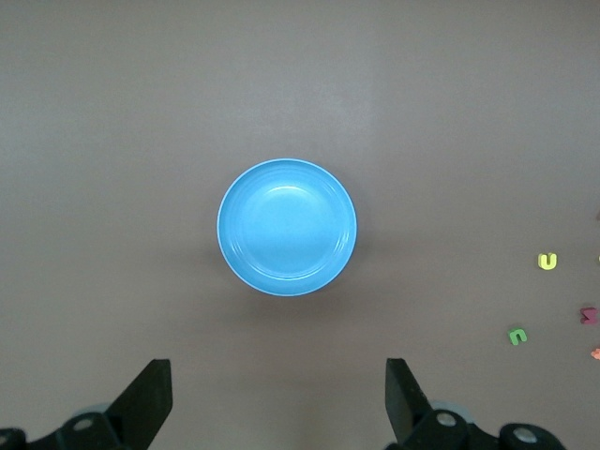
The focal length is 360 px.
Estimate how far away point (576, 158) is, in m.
0.524
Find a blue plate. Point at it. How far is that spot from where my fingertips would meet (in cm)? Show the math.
Where the fingertips would meet: pixel (280, 366), depth ≈ 16.4 cm
Blue plate: pixel (286, 222), depth ≈ 53.1 cm
Ahead = object depth - fingertip depth = 53.1 - 16.4 = 36.7 cm
Right of the fingertips ≈ -1.4 cm
Down from the fingertips ≈ -7.2 cm
Straight-line distance = sqrt(ahead^2 + right^2 + down^2) = sqrt(36.7^2 + (-1.4)^2 + (-7.2)^2) = 37.4 cm
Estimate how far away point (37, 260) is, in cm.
54.1
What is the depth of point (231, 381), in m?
0.575
